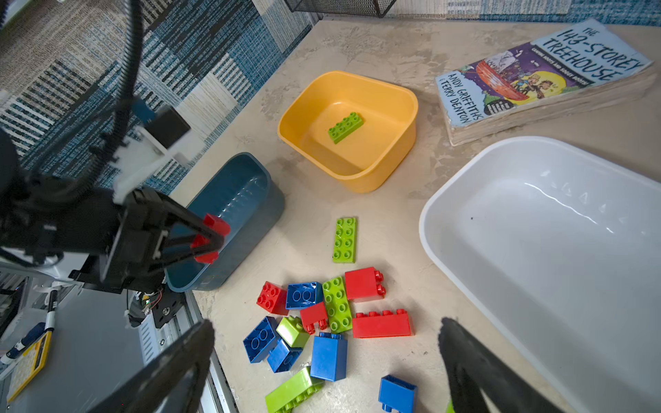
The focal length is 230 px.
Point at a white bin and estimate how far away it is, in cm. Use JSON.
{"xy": [536, 233], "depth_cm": 25.8}
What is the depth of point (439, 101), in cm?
39.4
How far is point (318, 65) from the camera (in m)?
0.62
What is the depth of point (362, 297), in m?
0.29
